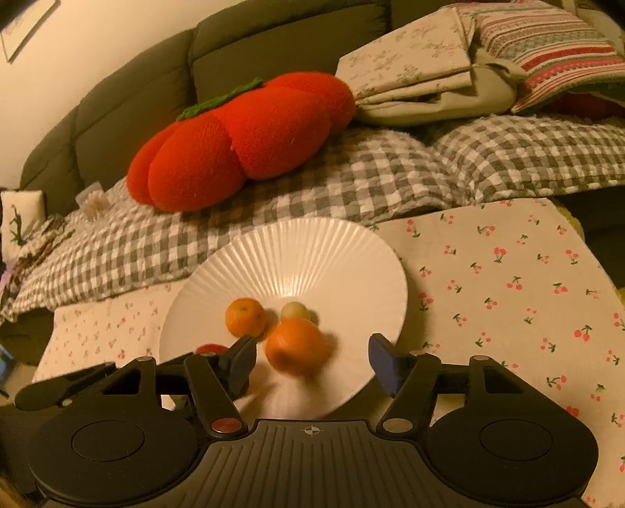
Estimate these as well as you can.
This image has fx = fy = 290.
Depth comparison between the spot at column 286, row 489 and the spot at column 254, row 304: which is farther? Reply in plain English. The spot at column 254, row 304.
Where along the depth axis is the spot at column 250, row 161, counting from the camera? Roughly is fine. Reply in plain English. The depth is 12 in.
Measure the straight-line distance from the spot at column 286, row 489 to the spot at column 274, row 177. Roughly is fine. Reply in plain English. Best guess: 14 in.
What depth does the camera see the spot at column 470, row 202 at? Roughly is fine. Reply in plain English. 11 in or so.
